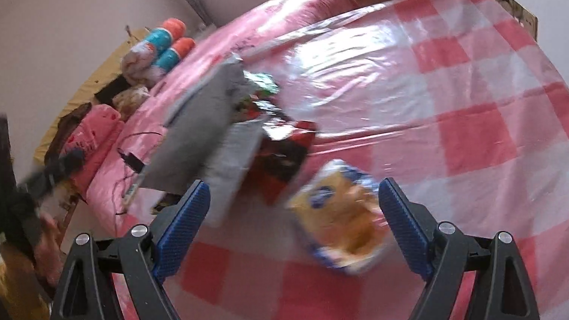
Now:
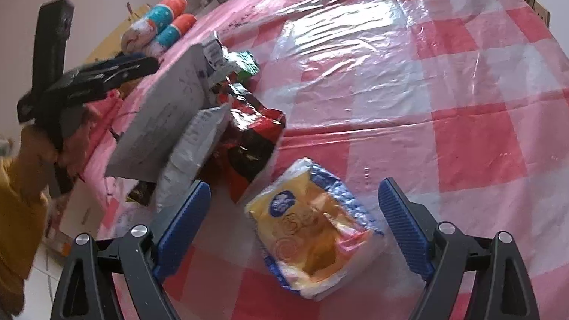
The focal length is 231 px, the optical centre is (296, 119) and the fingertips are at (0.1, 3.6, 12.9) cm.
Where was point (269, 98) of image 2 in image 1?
[293, 113]
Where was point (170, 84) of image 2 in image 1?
[203, 100]
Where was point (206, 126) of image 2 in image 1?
[246, 136]
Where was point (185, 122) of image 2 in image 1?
[215, 136]
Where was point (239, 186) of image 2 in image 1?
[274, 189]
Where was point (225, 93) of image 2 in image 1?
[254, 109]
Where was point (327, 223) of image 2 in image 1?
[361, 208]
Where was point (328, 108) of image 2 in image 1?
[348, 119]
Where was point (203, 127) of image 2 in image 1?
[244, 137]
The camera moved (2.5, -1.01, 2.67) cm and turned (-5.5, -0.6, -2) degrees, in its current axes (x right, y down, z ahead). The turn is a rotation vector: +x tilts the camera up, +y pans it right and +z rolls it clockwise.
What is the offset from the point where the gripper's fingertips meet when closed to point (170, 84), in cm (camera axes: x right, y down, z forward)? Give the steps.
In image 1: (203, 100)
Lens distortion: too large to triangulate
Depth ≈ 17.5 cm
Right of the camera ≈ -10.8 cm
Down from the camera ≈ -3.1 cm
Offset = (right, down, depth) - fingertips = (-10.8, -3.1, 17.5) - (0.1, 3.6, 12.9) = (-10.9, -6.7, 4.6) cm
Between the fingers? no
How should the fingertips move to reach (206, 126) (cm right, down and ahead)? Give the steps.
In image 1: (246, 136)
Lens distortion: too large to triangulate
Depth ≈ 14.9 cm
Right of the camera ≈ -6.1 cm
Down from the camera ≈ 0.4 cm
Offset = (right, down, depth) - fingertips = (-6.1, 0.4, 14.9) - (0.1, 3.6, 12.9) = (-6.2, -3.2, 2.0) cm
Between the fingers? no
